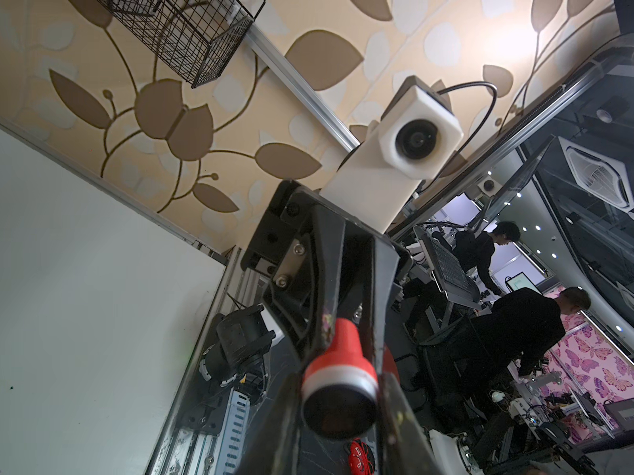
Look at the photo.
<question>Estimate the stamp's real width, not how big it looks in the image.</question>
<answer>1.0 inches</answer>
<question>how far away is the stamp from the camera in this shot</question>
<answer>3.6 inches</answer>
